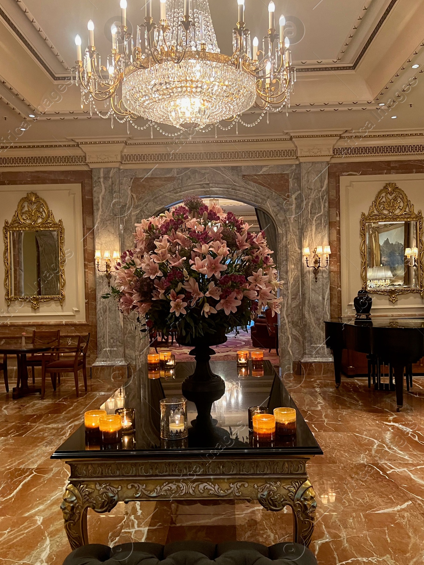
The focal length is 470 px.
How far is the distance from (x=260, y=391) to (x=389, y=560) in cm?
113

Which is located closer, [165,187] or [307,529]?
[307,529]

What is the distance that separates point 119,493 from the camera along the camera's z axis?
6.52 feet

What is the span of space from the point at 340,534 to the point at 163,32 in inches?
133

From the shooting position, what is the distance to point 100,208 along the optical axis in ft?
25.9

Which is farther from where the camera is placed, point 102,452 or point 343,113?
point 343,113

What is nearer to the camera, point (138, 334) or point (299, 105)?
point (299, 105)

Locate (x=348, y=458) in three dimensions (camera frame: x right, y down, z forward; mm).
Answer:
(1190, 1532, 4098)

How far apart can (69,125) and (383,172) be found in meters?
5.12

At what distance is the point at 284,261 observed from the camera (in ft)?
26.3

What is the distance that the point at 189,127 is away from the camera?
22.4ft

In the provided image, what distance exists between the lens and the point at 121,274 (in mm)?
2310

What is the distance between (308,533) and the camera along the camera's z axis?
2009 mm

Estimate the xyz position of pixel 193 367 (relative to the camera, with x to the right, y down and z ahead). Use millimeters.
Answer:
(-144, 667, 3683)

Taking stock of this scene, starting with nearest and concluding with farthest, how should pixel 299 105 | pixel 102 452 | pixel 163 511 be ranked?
pixel 102 452 < pixel 163 511 < pixel 299 105

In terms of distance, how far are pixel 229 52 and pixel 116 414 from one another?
5017mm

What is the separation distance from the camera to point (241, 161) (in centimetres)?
800

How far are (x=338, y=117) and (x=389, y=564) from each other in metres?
6.01

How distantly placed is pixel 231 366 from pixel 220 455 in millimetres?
1735

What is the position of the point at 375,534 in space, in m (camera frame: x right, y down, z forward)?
(0.99, 1.54, 2.86)

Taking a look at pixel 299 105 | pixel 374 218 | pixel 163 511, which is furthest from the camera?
pixel 374 218

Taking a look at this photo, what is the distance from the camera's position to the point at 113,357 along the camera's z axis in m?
7.83

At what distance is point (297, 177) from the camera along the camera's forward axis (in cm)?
798
